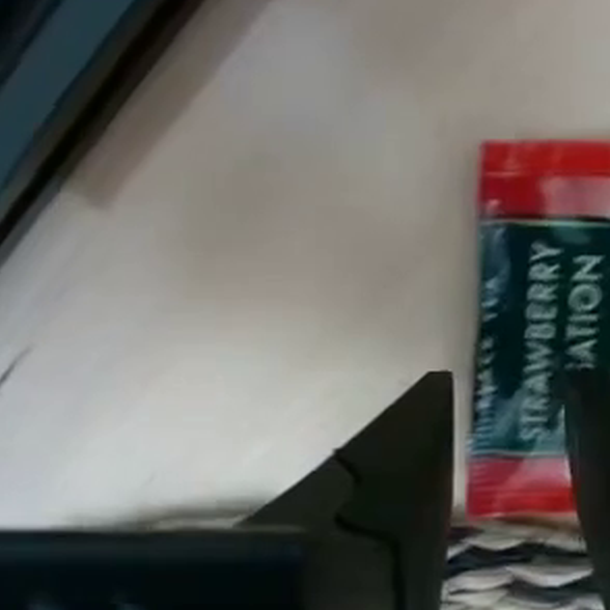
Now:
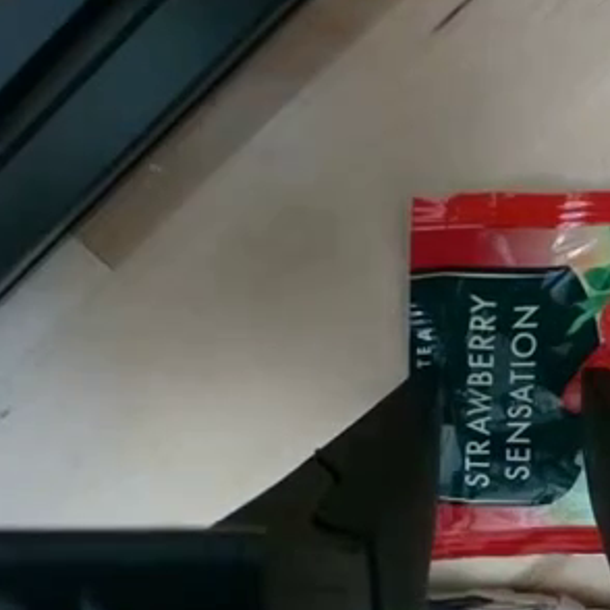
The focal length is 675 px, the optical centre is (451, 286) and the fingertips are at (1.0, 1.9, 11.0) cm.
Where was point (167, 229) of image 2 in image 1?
[145, 170]
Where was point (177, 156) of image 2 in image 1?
[148, 100]
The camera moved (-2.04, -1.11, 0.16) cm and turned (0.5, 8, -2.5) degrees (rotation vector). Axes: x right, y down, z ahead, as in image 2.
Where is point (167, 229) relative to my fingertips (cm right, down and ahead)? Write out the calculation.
Same point in image 1: (145, 170)
Lens distortion: small
Corrected for the turn = (145, 170) rotated by (-0.5, -8, 2.5) degrees = (29, 151)
Shift in x = 29 − 167 = -138 px
Pixels from centre = 29 − 451 = -422 px
Depth = (focal length × move right − pixels from centre × move ahead) / shift = (675 × (-2.04) − (-422) × 0.16) / (-138) = (-1377 − (-67.52)) / (-138) = -1309.48 / (-138) = 9.5 cm
Right of the camera = (x − centre x) × depth / focal length = (167 − 451) × 9.5 / 675 = -4.0 cm
Down from the camera = (y − centre y) × depth / focal length = (229 − 286) × 9.5 / 675 = -0.8 cm
Offset = (right, down, depth) − fingertips = (-4.0, -0.8, 9.5) − (1.0, 1.9, 11.0) = (-5.0, -2.7, -1.5) cm
Between the fingers? no
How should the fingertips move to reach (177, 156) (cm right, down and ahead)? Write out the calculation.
Same point in image 1: (148, 100)
Lens distortion: small
Corrected for the turn = (148, 100) rotated by (-0.5, -8, 2.5) degrees = (37, 76)
Shift in x = 37 − 177 = -140 px
Pixels from centre = 37 − 451 = -414 px
Depth = (focal length × move right − pixels from centre × move ahead) / shift = (675 × (-2.04) − (-414) × 0.16) / (-140) = (-1377 − (-66.24)) / (-140) = -1310.76 / (-140) = 9.4 cm
Right of the camera = (x − centre x) × depth / focal length = (177 − 451) × 9.4 / 675 = -3.8 cm
Down from the camera = (y − centre y) × depth / focal length = (156 − 286) × 9.4 / 675 = -1.8 cm
Offset = (right, down, depth) − fingertips = (-3.8, -1.8, 9.4) − (1.0, 1.9, 11.0) = (-4.8, -3.7, -1.6) cm
Between the fingers? no
